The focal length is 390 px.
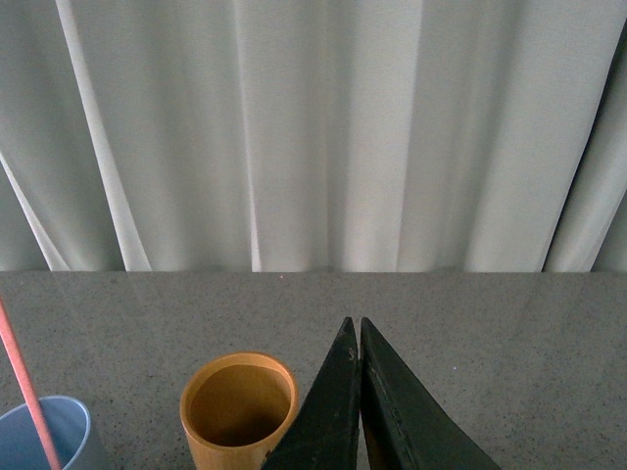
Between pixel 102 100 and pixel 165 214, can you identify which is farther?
pixel 165 214

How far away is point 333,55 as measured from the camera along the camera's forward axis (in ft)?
1.491

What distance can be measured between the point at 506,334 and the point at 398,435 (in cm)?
49.3

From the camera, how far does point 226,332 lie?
1.628ft

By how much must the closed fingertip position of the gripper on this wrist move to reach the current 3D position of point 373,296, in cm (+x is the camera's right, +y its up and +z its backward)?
(7.7, -5.8, -45.5)

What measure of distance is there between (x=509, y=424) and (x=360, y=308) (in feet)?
0.714

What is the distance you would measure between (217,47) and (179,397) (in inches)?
15.79

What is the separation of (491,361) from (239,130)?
412 millimetres

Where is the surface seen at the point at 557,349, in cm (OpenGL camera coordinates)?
(29.6, -13.3, -46.9)

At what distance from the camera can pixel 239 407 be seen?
31.3cm

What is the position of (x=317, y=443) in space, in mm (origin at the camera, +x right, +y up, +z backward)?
(1, -32, -61)

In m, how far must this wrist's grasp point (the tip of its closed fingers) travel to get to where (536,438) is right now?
0.382

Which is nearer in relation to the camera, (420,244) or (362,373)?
(362,373)

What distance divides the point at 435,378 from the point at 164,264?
1.387 feet

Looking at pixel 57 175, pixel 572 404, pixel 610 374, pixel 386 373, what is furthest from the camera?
pixel 57 175

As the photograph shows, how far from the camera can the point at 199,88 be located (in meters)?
0.488

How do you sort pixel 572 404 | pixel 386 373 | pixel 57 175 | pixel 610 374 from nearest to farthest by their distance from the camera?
1. pixel 386 373
2. pixel 572 404
3. pixel 610 374
4. pixel 57 175

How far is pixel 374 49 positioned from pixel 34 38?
15.71 inches

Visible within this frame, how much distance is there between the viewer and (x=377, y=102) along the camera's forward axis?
46.5cm

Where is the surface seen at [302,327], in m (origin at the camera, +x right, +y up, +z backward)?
(-0.015, -0.113, -0.504)

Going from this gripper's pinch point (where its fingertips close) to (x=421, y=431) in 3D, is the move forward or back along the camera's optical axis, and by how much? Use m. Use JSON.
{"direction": "back", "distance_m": 0.037}

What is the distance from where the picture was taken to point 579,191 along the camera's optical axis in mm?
544

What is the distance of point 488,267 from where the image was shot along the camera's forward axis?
604mm

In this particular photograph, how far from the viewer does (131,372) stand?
0.444 metres

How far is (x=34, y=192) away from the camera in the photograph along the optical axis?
525 mm

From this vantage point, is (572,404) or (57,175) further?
(57,175)

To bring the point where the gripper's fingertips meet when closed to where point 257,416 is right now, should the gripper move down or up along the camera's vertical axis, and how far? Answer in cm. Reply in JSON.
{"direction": "down", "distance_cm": 12.3}
